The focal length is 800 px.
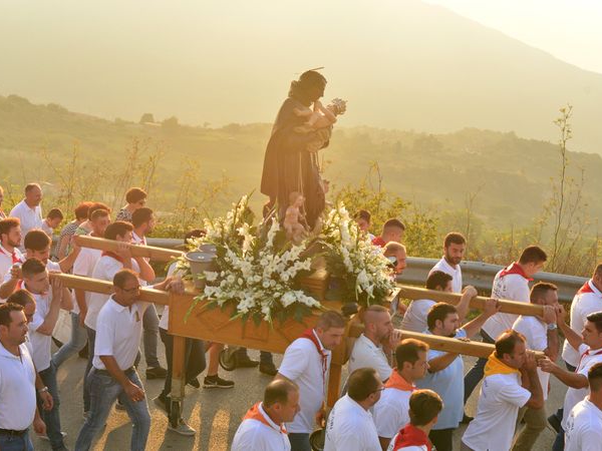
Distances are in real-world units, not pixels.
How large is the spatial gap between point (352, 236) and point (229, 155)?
41041mm

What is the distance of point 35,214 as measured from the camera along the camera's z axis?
1113cm

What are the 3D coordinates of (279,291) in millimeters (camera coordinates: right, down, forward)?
(-188, 572, 6987)

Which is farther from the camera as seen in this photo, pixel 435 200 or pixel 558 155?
pixel 558 155

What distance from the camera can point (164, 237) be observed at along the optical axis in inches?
576

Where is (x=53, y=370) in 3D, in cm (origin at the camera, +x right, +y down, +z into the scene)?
(-224, 131, 729)

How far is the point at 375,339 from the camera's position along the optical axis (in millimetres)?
6618

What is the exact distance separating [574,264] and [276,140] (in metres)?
7.93

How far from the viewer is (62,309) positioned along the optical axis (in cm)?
788

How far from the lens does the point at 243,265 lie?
711 cm

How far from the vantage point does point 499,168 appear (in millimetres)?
56338

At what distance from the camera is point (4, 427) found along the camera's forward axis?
593 cm

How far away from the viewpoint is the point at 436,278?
8.08 meters

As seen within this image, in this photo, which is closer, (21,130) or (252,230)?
(252,230)

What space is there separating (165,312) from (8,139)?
42934mm

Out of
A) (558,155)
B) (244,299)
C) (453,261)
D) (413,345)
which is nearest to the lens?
(413,345)

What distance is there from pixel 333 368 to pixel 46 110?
48.5 m

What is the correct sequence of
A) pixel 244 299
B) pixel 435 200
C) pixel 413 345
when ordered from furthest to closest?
pixel 435 200 > pixel 244 299 > pixel 413 345

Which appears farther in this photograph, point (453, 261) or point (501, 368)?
point (453, 261)

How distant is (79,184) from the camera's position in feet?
54.4

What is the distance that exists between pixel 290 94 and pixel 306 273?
173 cm

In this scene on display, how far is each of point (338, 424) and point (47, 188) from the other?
26515 millimetres

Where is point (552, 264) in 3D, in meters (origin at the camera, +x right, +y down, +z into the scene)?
(4.17, 0.64, 13.27)
